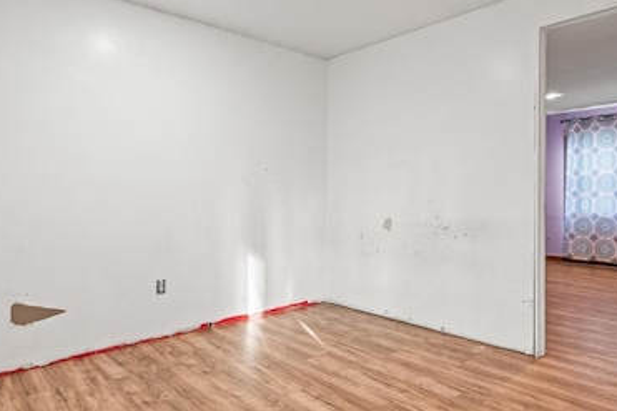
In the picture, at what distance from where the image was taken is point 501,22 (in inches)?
122

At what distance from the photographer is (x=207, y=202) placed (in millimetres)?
3686

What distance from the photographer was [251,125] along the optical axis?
3.98 m

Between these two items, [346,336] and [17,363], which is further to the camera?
[346,336]

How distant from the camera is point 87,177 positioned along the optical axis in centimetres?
306

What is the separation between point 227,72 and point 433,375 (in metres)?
2.90

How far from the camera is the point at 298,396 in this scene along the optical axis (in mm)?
2400

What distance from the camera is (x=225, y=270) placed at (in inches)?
150

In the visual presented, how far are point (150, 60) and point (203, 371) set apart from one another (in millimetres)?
2309

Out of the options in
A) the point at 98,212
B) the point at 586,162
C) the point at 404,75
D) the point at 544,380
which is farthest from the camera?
the point at 586,162

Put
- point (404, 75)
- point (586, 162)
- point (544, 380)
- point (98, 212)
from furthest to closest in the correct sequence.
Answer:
point (586, 162) > point (404, 75) > point (98, 212) > point (544, 380)

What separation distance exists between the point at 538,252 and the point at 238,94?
9.03 feet

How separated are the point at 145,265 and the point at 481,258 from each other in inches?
101

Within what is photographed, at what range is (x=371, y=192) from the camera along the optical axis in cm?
413

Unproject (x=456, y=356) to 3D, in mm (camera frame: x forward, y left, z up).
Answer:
(2983, -1031, -1045)

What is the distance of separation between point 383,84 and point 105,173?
8.21ft

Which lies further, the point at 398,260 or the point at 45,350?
the point at 398,260

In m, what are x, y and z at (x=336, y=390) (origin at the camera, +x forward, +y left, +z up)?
(2.48, -0.17, -1.05)

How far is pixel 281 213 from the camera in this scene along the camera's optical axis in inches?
166

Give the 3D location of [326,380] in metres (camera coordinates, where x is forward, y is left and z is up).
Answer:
(2.62, -0.11, -1.05)

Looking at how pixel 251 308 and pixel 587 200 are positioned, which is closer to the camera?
pixel 251 308

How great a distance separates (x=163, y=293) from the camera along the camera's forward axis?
344cm

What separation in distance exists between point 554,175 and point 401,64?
4.96 m
